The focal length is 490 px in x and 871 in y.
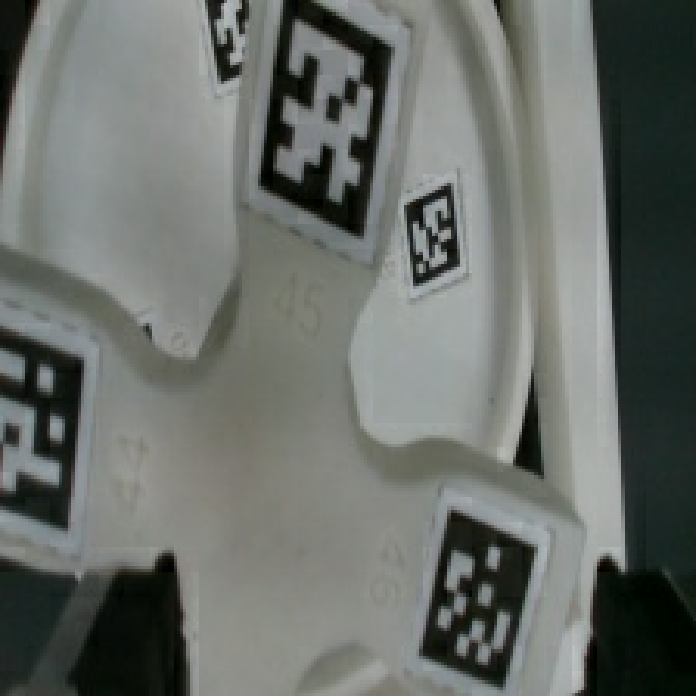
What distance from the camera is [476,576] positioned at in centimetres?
10.2

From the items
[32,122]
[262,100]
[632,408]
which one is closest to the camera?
[262,100]

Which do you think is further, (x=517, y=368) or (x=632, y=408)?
(x=632, y=408)

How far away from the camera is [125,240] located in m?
0.192

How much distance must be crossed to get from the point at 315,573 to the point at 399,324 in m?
0.117

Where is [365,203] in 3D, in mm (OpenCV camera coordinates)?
(2, -14, 90)

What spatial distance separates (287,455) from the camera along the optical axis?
3.78 inches

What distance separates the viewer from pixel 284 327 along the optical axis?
0.302 ft

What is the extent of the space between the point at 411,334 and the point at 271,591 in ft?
0.400

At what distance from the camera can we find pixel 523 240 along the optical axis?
0.647ft

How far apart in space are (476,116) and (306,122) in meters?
0.128

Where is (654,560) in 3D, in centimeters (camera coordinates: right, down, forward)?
(14.9, 6.1, 24.4)

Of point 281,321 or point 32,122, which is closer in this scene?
point 281,321

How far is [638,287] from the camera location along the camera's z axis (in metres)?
0.221

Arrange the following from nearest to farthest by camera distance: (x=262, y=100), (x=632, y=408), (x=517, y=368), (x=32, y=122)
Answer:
(x=262, y=100)
(x=32, y=122)
(x=517, y=368)
(x=632, y=408)

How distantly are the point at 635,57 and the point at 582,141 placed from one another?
5.0 centimetres

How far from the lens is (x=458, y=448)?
105 mm

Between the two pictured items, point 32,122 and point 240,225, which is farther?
point 32,122

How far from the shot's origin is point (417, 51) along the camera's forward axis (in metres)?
0.087

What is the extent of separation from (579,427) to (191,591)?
15.6 cm

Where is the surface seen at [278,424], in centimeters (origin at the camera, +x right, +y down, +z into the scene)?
(-1.5, 0.9, 9.5)

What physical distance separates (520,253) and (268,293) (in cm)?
13.7

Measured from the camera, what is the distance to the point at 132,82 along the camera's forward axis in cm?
18.4
